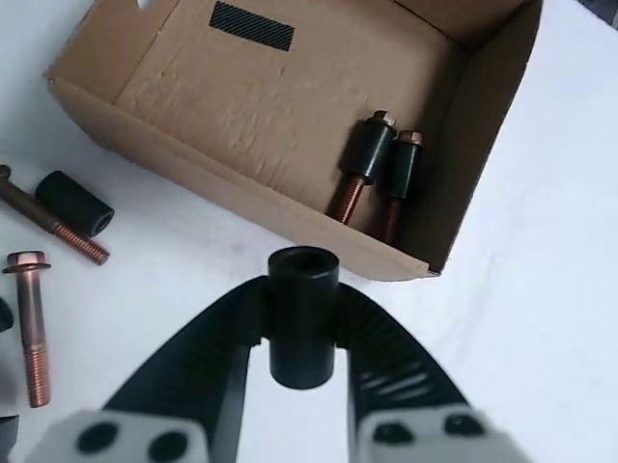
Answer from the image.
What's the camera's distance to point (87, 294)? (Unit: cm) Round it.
about 23 centimetres
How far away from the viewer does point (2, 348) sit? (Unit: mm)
about 214 millimetres
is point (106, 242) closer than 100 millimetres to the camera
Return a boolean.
false
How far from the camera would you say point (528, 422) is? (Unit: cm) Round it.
about 27 centimetres
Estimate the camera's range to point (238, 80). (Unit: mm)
about 261 millimetres
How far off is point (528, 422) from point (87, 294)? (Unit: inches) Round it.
about 11 inches
